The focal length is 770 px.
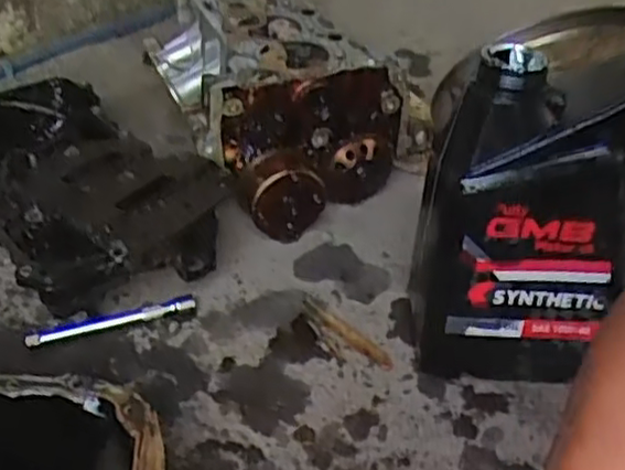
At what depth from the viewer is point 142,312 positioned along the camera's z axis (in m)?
0.714

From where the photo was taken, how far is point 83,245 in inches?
27.33

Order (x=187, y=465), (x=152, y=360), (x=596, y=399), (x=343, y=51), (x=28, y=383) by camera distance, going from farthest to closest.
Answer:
(x=343, y=51) → (x=152, y=360) → (x=187, y=465) → (x=28, y=383) → (x=596, y=399)

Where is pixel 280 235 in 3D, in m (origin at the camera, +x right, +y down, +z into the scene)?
(-0.035, 0.001, 0.833)

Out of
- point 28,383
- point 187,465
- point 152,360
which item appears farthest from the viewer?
point 152,360

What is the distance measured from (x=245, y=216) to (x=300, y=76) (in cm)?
16.5

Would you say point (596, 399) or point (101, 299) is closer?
point (596, 399)

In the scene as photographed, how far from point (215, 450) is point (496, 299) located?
0.257 metres

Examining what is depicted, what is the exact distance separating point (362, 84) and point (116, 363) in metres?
0.393

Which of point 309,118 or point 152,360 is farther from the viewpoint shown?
point 309,118

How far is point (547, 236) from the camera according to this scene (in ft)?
1.901

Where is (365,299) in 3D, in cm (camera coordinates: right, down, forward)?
(5.4, 6.6, 78.5)

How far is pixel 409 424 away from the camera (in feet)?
2.113

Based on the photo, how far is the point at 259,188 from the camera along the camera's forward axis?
31.39 inches

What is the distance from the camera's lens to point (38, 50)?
101.6 cm

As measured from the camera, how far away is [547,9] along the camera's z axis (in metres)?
1.455

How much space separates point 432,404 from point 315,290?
18.8 cm

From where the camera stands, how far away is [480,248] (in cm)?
59.2

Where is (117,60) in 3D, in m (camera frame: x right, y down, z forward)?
(-0.245, -0.220, 0.962)

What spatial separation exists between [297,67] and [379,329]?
306 millimetres

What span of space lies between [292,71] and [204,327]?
0.302 meters

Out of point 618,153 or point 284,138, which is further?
point 284,138

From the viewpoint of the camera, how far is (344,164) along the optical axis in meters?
0.861
